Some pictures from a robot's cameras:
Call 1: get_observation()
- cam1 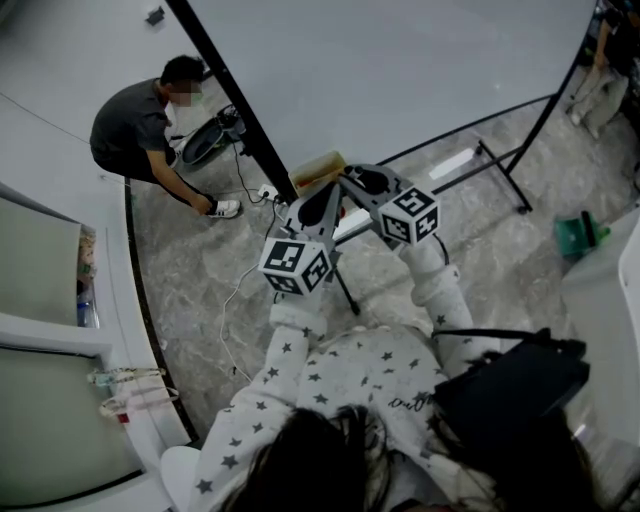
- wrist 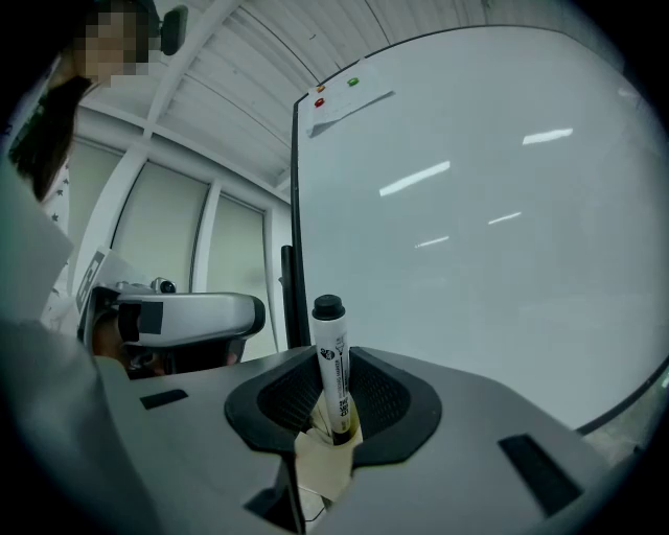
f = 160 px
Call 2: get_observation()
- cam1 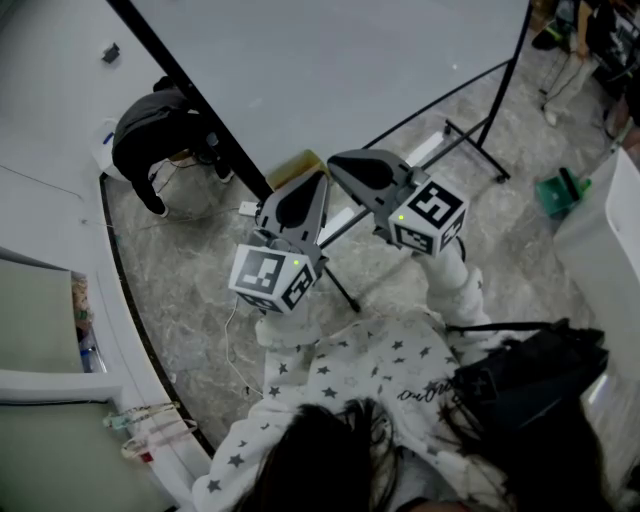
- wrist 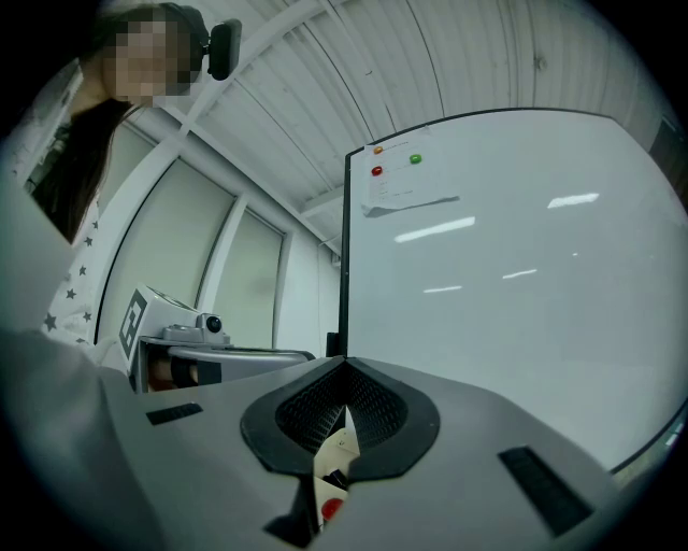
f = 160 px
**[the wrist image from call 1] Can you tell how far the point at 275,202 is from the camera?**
Seen from the camera, the point at 275,202 lies at a depth of 151.2 centimeters.

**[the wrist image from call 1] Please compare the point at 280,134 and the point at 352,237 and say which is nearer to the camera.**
Of the two, the point at 280,134 and the point at 352,237, the one nearest the camera is the point at 352,237.

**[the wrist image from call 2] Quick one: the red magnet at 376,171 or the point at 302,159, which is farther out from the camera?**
As for the point at 302,159 and the red magnet at 376,171, the farther away is the point at 302,159.

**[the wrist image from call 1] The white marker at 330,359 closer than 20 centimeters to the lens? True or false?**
true

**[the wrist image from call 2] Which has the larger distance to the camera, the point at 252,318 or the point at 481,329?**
Comparing the point at 252,318 with the point at 481,329, the object at greater depth is the point at 252,318.

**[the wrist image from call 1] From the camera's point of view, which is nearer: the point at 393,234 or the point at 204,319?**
Comparing the point at 393,234 with the point at 204,319, the nearer to the camera is the point at 204,319.

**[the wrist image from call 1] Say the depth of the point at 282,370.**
Along the camera's viewing axis, the point at 282,370 is 7.0 centimeters out.

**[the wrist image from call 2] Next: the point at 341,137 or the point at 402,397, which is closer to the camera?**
In the comparison between the point at 341,137 and the point at 402,397, the closer to the camera is the point at 402,397.

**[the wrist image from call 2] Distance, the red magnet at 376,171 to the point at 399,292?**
The segment joining the red magnet at 376,171 and the point at 399,292 has a length of 20.4 centimeters.

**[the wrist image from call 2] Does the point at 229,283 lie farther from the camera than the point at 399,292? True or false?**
true

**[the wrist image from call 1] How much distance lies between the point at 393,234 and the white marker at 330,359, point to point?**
The point at 393,234 and the white marker at 330,359 are 13.4 centimeters apart.

